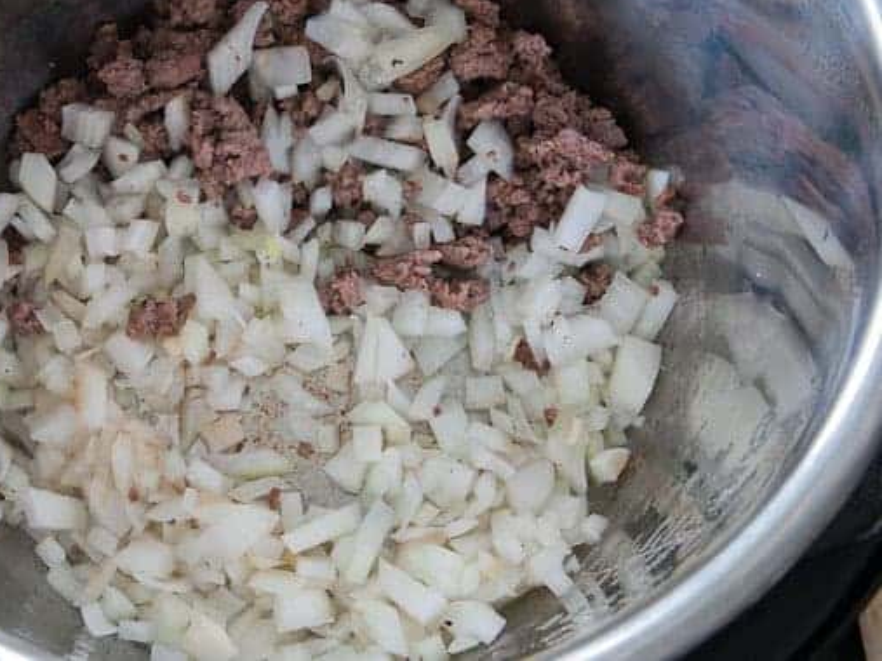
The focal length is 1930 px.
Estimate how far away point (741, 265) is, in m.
0.46
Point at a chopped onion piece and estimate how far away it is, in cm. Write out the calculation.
Position in the image: (402, 56)
Edges: (360, 77), (449, 32)
Apparent size = sqrt((449 - 360)^2 + (77 - 32)^2) = 100 px
Physical size: about 2.5 cm
Depth = focal length * physical size / apparent size = 1930 * 2.5 / 100 = 48.2 cm
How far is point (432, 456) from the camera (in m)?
0.46
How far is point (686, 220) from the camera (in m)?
0.48
